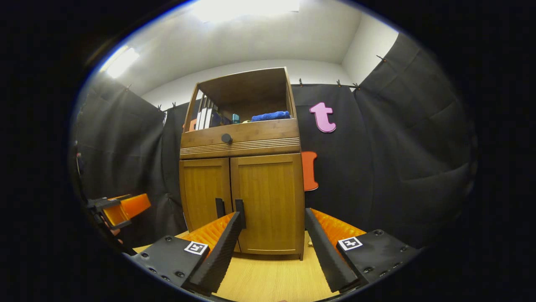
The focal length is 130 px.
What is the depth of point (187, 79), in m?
2.005
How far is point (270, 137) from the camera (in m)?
0.537
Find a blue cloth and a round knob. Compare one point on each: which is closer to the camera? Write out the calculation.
Blue cloth: at (282, 114), depth ≈ 58.5 cm
Round knob: at (226, 137), depth ≈ 52.0 cm
Compare the depths: 52.0 < 58.5
Closer: round knob
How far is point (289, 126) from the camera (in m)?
0.540
